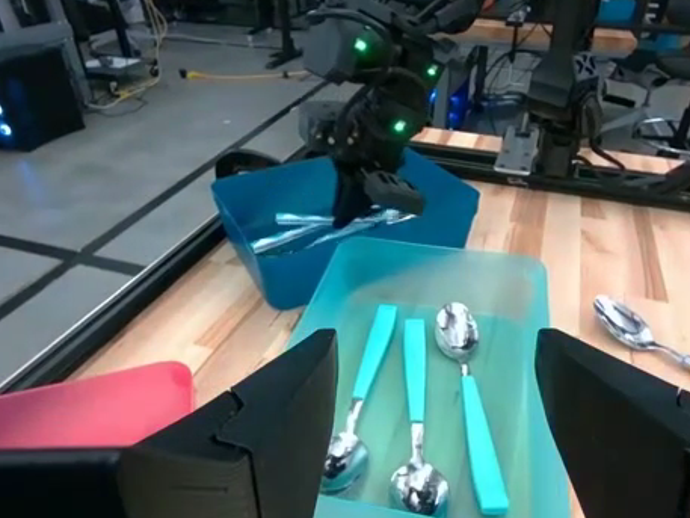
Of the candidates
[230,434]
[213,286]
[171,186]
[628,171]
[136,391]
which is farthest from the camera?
[171,186]

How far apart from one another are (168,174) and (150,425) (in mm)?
2494

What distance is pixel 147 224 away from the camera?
2.239 meters

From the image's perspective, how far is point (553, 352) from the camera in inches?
3.61

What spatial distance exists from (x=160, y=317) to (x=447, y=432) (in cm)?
28.6

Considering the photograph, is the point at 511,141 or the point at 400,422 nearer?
the point at 400,422

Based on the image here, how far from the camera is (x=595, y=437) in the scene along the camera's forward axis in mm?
77

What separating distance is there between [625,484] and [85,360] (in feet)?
1.485

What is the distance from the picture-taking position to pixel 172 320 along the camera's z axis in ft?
1.548

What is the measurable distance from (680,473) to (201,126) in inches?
134.42

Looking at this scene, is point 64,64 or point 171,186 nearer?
point 171,186

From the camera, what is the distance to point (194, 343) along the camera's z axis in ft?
1.463

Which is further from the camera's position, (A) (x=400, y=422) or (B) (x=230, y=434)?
(A) (x=400, y=422)

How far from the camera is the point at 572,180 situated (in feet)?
2.128

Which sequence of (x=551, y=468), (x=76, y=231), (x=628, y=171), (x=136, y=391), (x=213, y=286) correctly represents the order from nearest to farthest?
1. (x=551, y=468)
2. (x=136, y=391)
3. (x=213, y=286)
4. (x=628, y=171)
5. (x=76, y=231)

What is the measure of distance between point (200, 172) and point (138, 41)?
2.530 m

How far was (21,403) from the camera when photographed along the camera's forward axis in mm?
322

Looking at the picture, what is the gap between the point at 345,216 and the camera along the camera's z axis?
1.756 ft

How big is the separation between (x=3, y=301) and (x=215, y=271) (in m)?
1.705

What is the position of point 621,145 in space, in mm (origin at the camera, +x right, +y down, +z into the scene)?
(1523, -626, 2564)

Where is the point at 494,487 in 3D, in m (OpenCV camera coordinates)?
(0.097, 0.147, 0.305)

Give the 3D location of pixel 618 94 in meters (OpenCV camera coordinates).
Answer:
(1.791, -1.082, 3.052)

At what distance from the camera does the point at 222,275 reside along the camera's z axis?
1.728 feet
